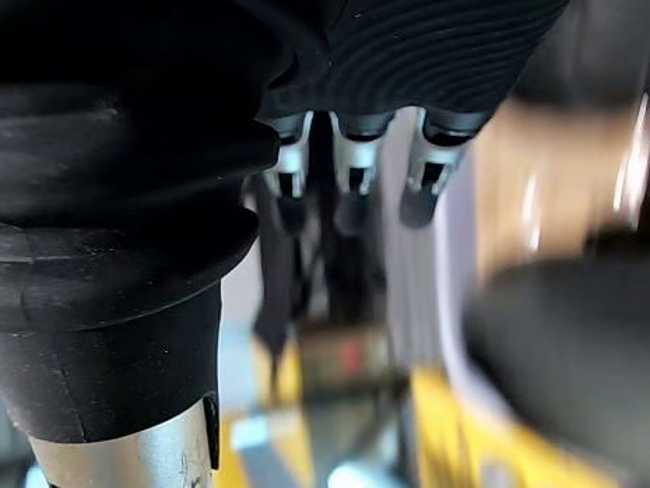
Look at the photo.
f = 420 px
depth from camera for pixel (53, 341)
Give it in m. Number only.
0.06
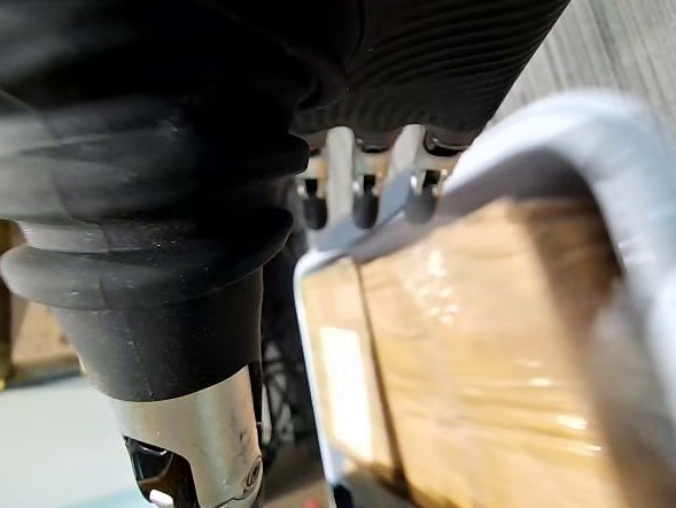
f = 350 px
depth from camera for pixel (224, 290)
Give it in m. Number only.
0.06
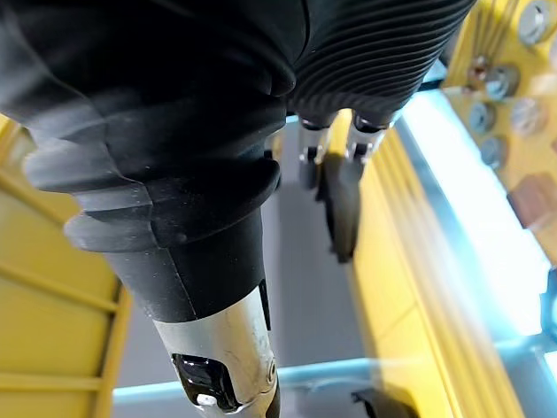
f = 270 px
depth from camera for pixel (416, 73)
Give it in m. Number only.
0.09
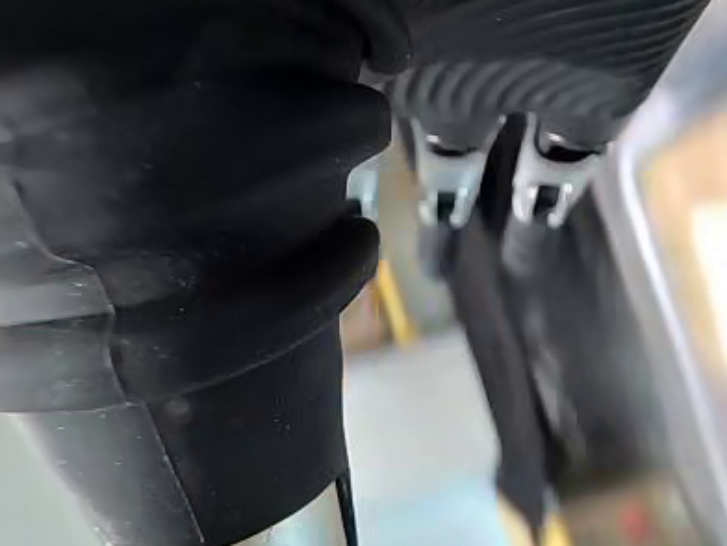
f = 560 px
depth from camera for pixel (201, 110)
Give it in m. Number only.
0.05
